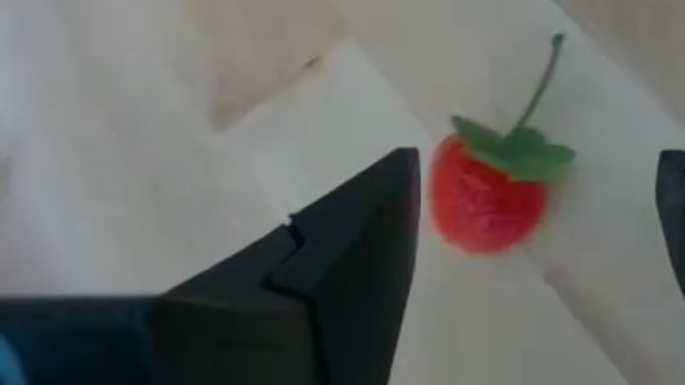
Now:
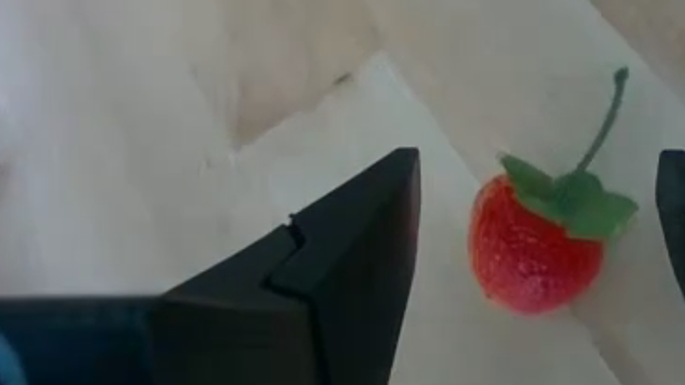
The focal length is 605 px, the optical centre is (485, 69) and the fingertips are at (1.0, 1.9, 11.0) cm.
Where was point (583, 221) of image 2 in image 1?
[525, 166]
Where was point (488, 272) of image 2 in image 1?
[444, 219]
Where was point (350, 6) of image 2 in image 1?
out of view
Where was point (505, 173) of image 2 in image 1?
[456, 132]
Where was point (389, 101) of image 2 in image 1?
[355, 80]
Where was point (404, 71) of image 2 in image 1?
[367, 52]
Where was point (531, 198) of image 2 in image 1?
[479, 150]
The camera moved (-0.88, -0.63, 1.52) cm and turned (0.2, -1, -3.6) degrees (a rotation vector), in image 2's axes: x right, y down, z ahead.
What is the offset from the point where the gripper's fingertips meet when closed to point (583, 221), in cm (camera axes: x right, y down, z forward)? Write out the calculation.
Match in image 1: (525, 166)
Lens distortion: small
Without the rotation = (525, 166) rotated by (-0.2, 1, 3.6) degrees = (529, 171)
Disparity in x = 529 - 583 = -54 px
Pixels from centre = 529 - 485 = 44 px
Depth = (focal length × move right - pixels from centre × move ahead) / disparity = (605 × (-0.88) - 44 × 1.52) / (-54) = (-532.4 - 66.88) / (-54) = -599.28 / (-54) = 11.1 cm
Right of the camera = (x - centre x) × depth / focal length = (583 - 485) × 11.1 / 605 = 1.8 cm
Down from the camera = (y - centre y) × depth / focal length = (221 - 69) × 11.1 / 605 = 2.8 cm
From the fingertips = (right, down, depth) - fingertips = (1.8, 2.8, 11.1) - (1.0, 1.9, 11.0) = (0.8, 0.9, 0.1) cm
Would the fingertips close on that exact spot? yes
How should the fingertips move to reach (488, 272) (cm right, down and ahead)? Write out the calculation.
Match in image 1: (444, 219)
Lens distortion: small
Without the rotation = (444, 219) rotated by (-0.2, 1, 3.6) degrees = (445, 219)
Disparity in y = 219 - 272 = -53 px
Pixels from centre = 219 - 69 = 150 px
Depth = (focal length × move down - pixels from centre × move ahead) / disparity = (605 × (-0.63) - 150 × 1.52) / (-53) = (-381.15 - 228) / (-53) = -609.15 / (-53) = 11.5 cm
Right of the camera = (x - centre x) × depth / focal length = (488 - 485) × 11.5 / 605 = 0.1 cm
Down from the camera = (y - centre y) × depth / focal length = (272 - 69) × 11.5 / 605 = 3.9 cm
From the fingertips = (right, down, depth) - fingertips = (0.1, 3.9, 11.5) - (1.0, 1.9, 11.0) = (-0.9, 2.0, 0.5) cm
Would the fingertips close on that exact spot? no
